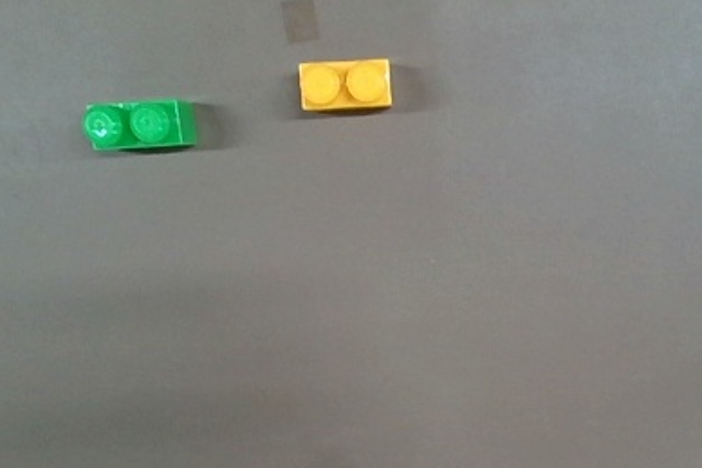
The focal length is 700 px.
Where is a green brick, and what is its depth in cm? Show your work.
Position in the image: (159, 123)
Edges: (83, 129), (193, 121)
Span in pixels = √((193 - 83)² + (129 - 121)²) = 110 px
Physical span ≈ 7.4 cm
Depth = focal length × physical span / span in pixels = 700 × 7.4 / 110 = 47.1 cm
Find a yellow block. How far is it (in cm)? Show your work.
Position in the image: (331, 84)
Edges: (300, 87), (388, 83)
Span in pixels = √((388 - 300)² + (87 - 83)²) = 88 px
Physical span ≈ 6.0 cm
Depth = focal length × physical span / span in pixels = 700 × 6.0 / 88 = 47.7 cm
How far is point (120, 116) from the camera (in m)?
0.485
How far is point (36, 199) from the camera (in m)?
0.532
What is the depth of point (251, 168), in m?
0.532
